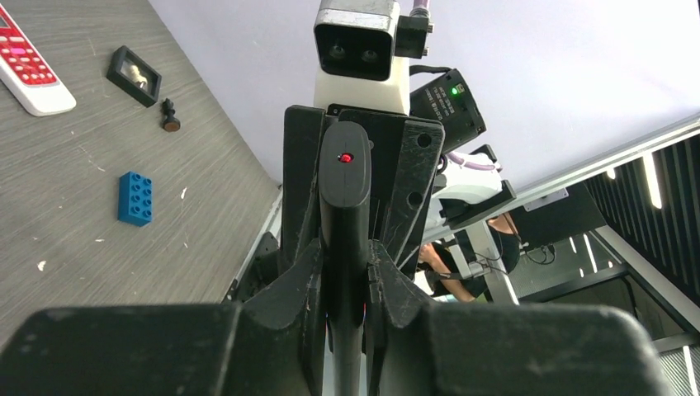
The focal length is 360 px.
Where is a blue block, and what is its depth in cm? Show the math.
Position in the image: (134, 214)
Endpoints: (135, 173), (135, 224)
Apparent span = 224 - 173 = 51 px
Actual span ≈ 6.5 cm
Distance = focal length · actual span / apparent span = 360 · 6.5 / 51 = 45.9 cm
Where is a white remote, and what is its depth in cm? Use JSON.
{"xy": [30, 78], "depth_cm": 38.3}
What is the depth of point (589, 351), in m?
0.031
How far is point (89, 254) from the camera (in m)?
0.378
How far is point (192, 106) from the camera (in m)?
0.673
